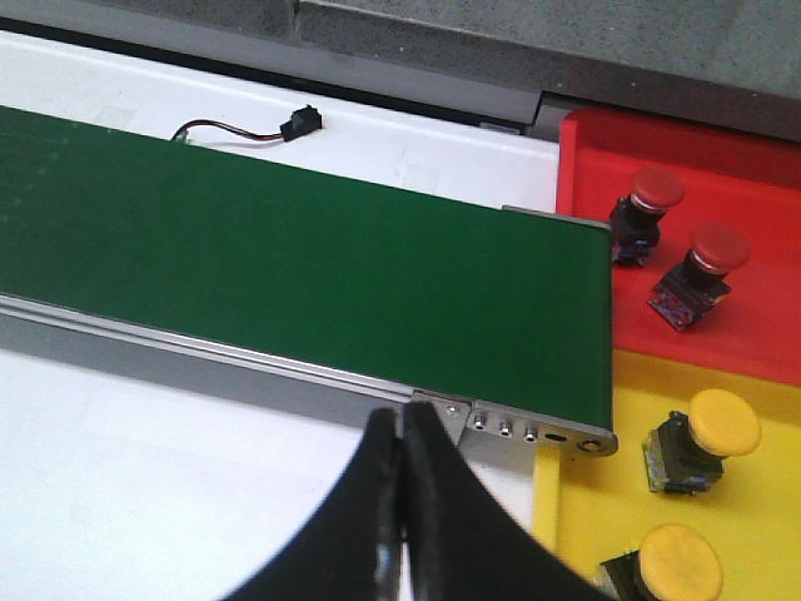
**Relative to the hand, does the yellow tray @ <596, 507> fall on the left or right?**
Right, I think.

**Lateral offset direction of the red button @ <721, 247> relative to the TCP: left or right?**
That's right.

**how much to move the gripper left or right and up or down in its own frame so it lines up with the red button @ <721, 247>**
Shift 0.207 m right and 0.048 m down.

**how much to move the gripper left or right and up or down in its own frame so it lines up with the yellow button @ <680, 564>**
Go 0.127 m right and 0.150 m down.

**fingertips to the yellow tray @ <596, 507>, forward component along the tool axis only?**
Something like 0.209 m.

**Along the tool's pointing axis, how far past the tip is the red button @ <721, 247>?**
Around 0.293 m to go.

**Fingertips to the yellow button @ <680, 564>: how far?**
I estimate 0.234 m.

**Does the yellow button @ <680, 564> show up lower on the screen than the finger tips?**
Yes.

